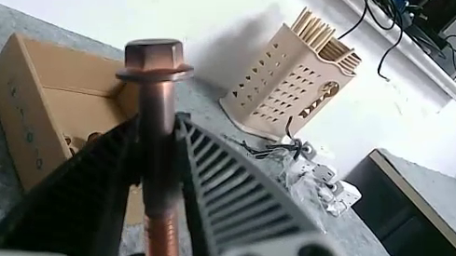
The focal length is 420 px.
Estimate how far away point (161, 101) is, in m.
0.11
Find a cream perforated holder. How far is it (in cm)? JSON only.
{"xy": [305, 65], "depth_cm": 58.1}
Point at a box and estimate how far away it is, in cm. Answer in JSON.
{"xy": [58, 95], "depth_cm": 38.7}
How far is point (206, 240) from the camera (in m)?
0.08
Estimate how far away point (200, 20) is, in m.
0.60
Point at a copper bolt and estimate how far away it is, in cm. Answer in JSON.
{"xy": [154, 63], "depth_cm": 10.5}
